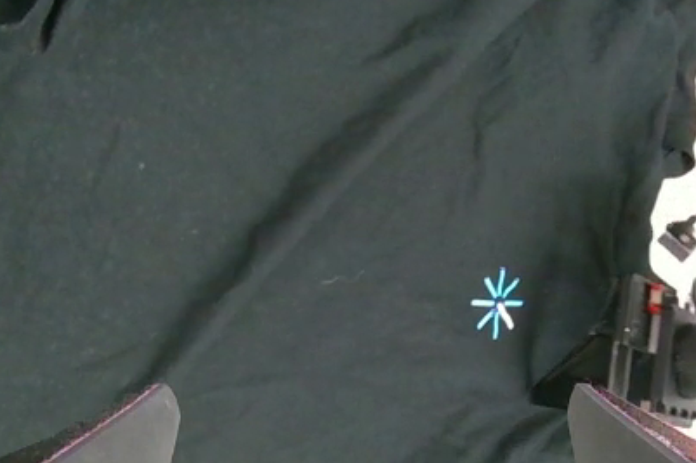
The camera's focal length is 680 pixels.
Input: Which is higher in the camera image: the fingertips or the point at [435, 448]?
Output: The fingertips
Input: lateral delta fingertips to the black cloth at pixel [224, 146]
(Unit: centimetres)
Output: Left: 7.9 cm
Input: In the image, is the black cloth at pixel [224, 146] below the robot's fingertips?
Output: No
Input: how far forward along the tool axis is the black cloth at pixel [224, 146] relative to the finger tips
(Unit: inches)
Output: About 8.6 in
